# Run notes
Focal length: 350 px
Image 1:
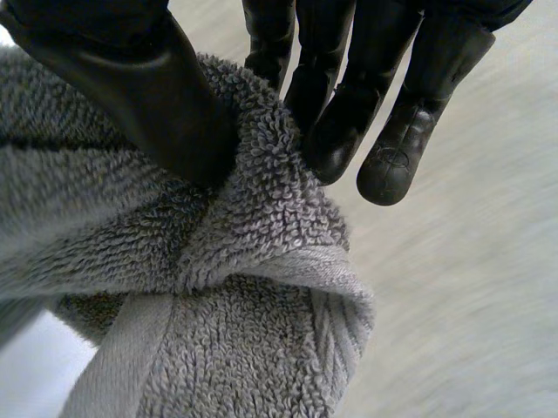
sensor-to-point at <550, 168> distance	493 mm
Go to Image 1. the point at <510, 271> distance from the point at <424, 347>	170 mm
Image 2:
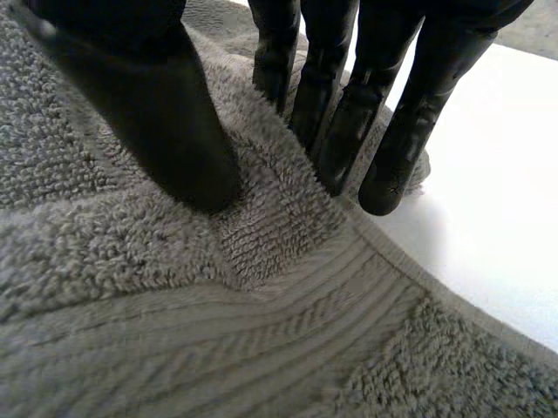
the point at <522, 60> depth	438 mm
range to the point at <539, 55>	467 mm
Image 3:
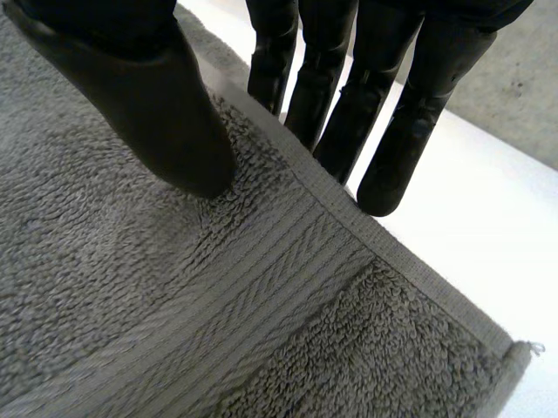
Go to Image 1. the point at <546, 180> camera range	494 mm
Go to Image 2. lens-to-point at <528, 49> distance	473 mm
